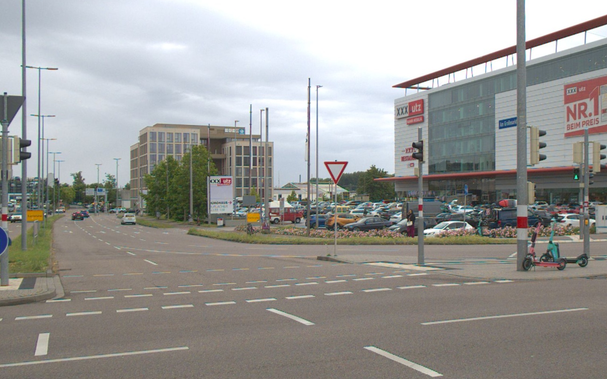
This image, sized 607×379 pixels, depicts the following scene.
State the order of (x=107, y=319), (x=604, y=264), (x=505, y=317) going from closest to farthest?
(x=505, y=317) → (x=107, y=319) → (x=604, y=264)

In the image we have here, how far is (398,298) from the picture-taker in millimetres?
10788

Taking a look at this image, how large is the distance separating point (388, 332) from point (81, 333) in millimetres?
4060

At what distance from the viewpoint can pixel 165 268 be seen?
20317mm

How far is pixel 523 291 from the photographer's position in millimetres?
11171

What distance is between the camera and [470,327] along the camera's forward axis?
318 inches

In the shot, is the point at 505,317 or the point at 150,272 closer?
the point at 505,317

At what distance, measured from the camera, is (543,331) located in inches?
297

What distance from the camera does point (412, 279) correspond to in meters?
13.5

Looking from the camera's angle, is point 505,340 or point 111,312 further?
point 111,312

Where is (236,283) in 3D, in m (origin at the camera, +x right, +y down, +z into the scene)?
(-1.48, 2.00, 14.70)

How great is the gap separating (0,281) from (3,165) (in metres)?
3.18

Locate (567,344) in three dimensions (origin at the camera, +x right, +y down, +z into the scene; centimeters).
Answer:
(285, 159, 689)

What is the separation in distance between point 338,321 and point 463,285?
4.27m

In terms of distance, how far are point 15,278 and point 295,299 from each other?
8.92 metres

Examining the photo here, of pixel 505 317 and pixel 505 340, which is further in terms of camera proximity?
pixel 505 317

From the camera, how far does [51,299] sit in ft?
41.2

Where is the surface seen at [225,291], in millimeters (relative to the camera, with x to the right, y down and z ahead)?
(-1543, 1932, 13076)

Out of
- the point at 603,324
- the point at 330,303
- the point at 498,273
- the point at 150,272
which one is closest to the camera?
the point at 603,324

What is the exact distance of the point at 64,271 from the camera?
20.2 m

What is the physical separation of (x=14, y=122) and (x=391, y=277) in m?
9.13

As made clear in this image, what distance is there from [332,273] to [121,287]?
4.93 m

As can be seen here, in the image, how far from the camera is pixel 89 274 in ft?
61.9
